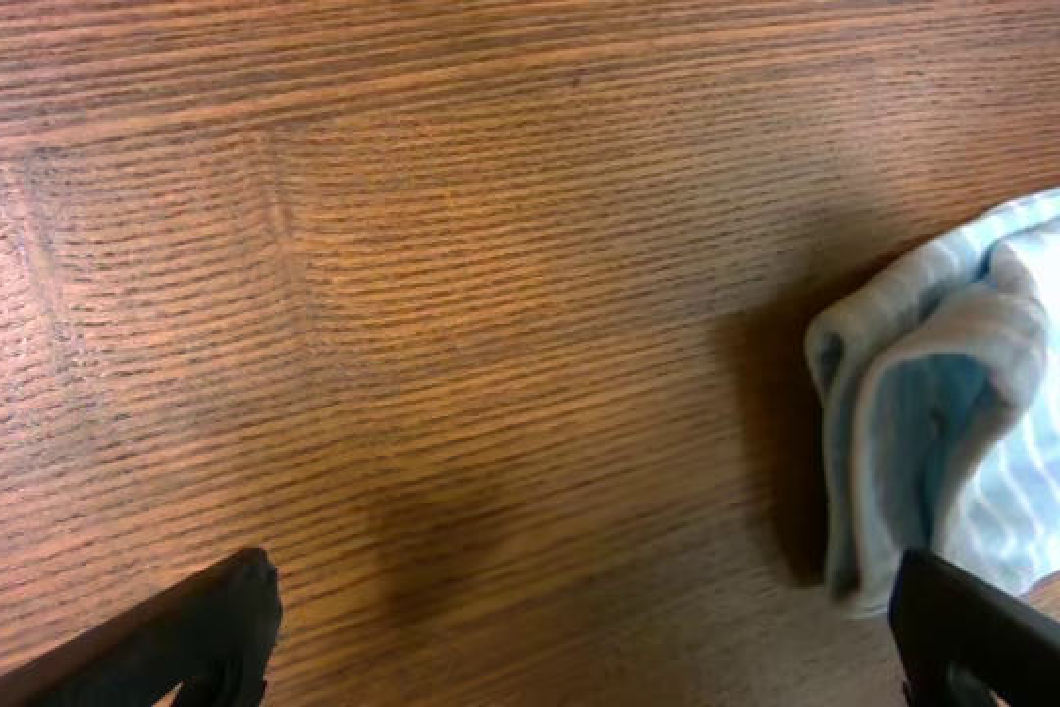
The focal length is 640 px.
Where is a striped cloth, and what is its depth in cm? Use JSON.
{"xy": [1013, 362], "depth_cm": 12.0}
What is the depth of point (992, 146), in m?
0.17
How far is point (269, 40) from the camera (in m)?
0.11
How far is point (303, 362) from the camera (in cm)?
11.8
